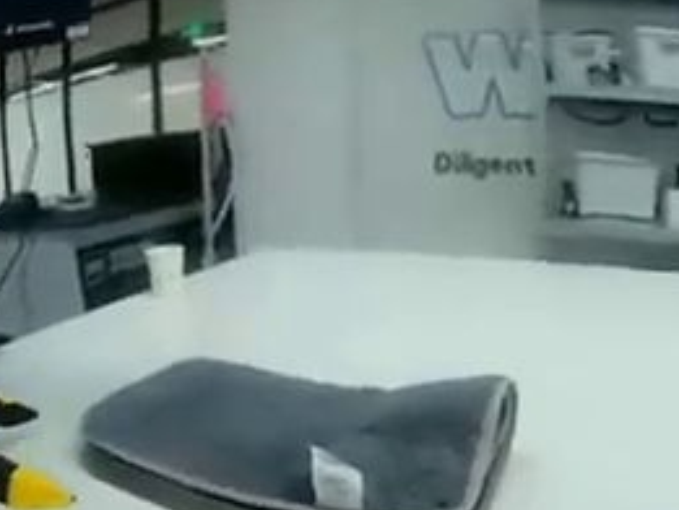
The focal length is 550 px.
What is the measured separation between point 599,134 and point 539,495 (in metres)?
2.596

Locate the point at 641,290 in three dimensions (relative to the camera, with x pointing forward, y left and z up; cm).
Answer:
(95.7, -59.0, -5.7)

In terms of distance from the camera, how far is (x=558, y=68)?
213.0 cm

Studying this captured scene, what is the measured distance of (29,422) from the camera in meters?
0.475

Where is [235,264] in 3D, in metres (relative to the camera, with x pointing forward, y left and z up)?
(1.250, 0.238, -0.020)

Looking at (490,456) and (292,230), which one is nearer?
(490,456)

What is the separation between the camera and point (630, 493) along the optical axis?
13.86 inches

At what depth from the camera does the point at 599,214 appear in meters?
2.291

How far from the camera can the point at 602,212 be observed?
2.291 meters

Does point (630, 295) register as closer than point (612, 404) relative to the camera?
No

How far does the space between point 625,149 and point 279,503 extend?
274.4cm

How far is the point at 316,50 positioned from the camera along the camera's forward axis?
2.836m

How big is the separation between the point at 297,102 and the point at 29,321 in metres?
1.794

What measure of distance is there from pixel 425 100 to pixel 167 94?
201.7 cm

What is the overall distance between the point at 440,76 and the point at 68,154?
10.393 ft

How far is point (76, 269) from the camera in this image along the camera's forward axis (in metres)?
2.200

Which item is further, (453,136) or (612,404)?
(453,136)

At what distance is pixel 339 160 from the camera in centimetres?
291.4

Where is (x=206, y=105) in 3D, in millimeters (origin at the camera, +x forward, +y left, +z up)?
(2833, 699, 816)

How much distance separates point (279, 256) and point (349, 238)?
1.668m

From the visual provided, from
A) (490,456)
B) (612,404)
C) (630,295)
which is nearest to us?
(490,456)

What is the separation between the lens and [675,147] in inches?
94.75

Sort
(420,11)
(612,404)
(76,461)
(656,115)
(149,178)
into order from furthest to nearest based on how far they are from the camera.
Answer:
(149,178)
(420,11)
(656,115)
(612,404)
(76,461)
